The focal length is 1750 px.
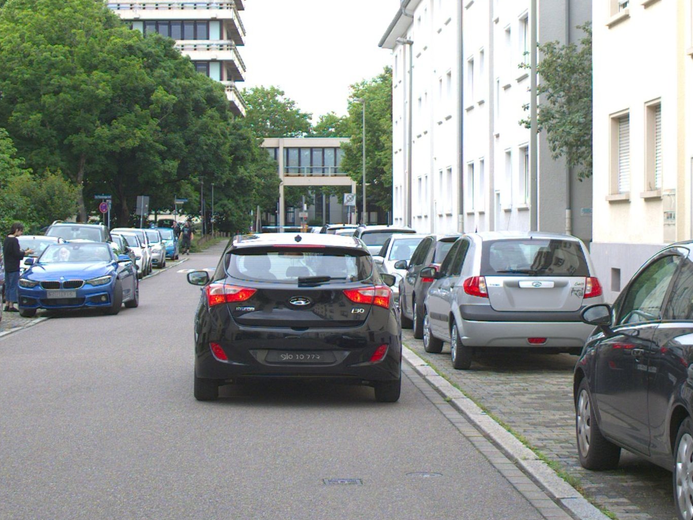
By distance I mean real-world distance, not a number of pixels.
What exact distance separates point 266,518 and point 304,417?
4940 millimetres

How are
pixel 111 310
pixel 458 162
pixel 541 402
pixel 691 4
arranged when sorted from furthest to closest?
pixel 458 162 → pixel 111 310 → pixel 691 4 → pixel 541 402

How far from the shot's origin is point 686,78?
26.4 meters

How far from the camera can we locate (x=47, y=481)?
34.4ft

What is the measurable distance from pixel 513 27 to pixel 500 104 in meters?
2.37

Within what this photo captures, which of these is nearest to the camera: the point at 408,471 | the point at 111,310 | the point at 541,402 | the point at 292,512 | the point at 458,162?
the point at 292,512

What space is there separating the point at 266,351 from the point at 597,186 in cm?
2597

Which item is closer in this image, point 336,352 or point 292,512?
point 292,512

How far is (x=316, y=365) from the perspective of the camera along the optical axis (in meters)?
14.2

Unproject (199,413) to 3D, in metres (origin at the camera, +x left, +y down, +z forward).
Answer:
(1.22, 1.26, 14.47)

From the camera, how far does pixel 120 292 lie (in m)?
31.2

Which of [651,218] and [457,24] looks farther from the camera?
[457,24]

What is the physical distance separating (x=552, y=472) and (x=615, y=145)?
2152cm

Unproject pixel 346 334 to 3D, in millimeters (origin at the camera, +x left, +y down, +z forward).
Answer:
(4, 597, 14111)

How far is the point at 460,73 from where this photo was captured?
5765 cm

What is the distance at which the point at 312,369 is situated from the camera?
14204 millimetres

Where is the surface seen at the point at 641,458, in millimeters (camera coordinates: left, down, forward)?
(-1661, 1110, 9879)

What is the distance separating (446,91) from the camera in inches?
2477

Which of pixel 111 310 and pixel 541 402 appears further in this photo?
pixel 111 310

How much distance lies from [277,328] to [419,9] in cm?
5644

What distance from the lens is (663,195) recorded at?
2816cm

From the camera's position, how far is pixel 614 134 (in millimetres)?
32126

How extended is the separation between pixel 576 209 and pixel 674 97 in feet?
40.1
